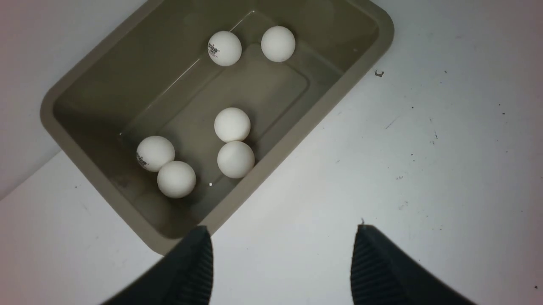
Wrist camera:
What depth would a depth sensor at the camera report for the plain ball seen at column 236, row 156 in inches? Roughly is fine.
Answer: approx. 16 in
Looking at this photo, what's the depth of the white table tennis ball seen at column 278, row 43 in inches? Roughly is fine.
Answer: approx. 18 in
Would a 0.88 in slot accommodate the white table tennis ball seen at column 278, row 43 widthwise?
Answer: no
